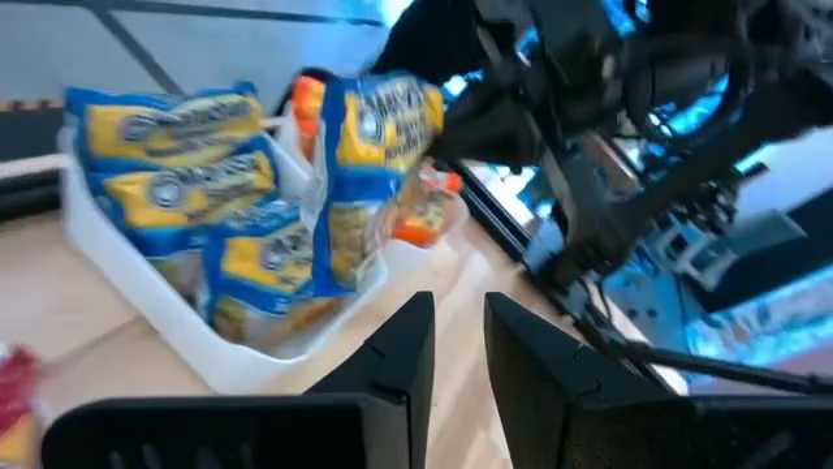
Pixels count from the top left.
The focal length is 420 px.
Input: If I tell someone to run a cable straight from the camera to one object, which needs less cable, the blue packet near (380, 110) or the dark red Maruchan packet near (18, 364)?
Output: the dark red Maruchan packet
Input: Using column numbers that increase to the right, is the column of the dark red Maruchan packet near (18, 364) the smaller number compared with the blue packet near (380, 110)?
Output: yes
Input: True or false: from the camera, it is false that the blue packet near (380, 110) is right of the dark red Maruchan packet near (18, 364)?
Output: false
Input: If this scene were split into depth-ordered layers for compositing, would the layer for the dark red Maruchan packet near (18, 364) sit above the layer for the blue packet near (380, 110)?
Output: yes
